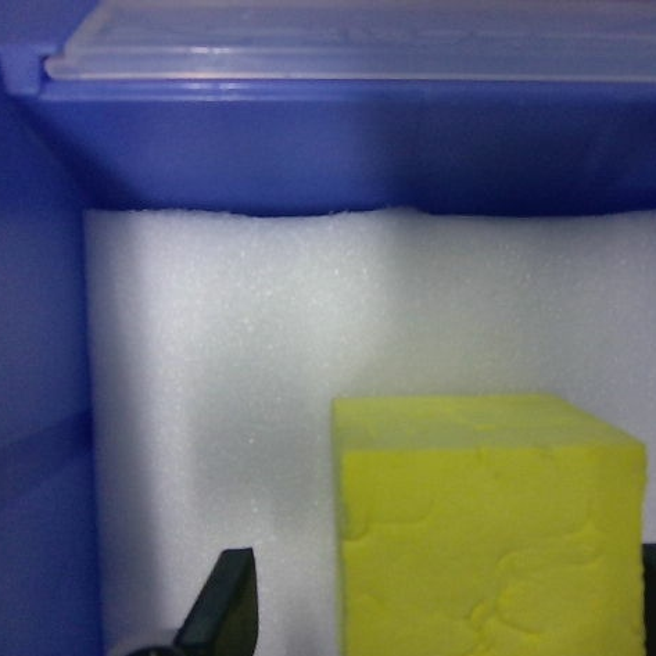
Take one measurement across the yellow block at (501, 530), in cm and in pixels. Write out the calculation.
True span ≈ 5.8 cm
Edges: (340, 530), (640, 530)
Span in the image = 640 − 340 = 300 px
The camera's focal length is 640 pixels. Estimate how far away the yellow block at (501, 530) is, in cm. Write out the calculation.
Distance from the camera = focal length × true span ÷ span in the image = 640 × 5.8 ÷ 300 = 12.4 cm
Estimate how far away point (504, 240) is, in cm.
18.1
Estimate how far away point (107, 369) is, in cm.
17.1
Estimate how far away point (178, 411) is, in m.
0.173
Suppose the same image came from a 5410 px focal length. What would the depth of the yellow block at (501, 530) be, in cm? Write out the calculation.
Distance from the camera = focal length × true span ÷ span in the image = 5410 × 5.8 ÷ 300 = 104.6 cm
